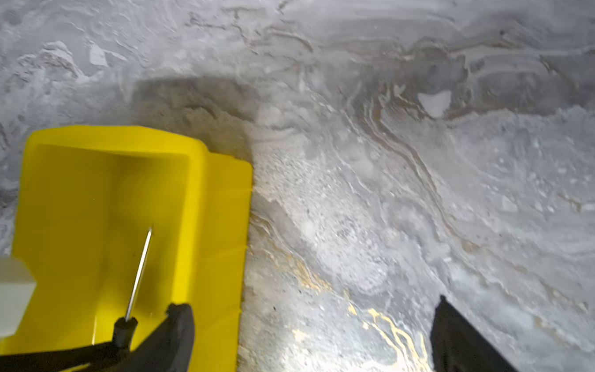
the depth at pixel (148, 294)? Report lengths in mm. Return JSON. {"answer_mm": 290}
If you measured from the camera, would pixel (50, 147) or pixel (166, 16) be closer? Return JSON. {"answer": "pixel (50, 147)"}
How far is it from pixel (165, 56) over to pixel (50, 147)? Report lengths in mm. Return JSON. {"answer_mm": 123}
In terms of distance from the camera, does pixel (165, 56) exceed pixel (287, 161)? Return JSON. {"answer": true}
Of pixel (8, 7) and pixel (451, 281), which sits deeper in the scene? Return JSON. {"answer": "pixel (8, 7)"}
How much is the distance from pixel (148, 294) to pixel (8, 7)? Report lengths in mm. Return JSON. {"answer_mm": 436}
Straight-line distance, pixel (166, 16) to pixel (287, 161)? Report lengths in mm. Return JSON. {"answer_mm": 199}
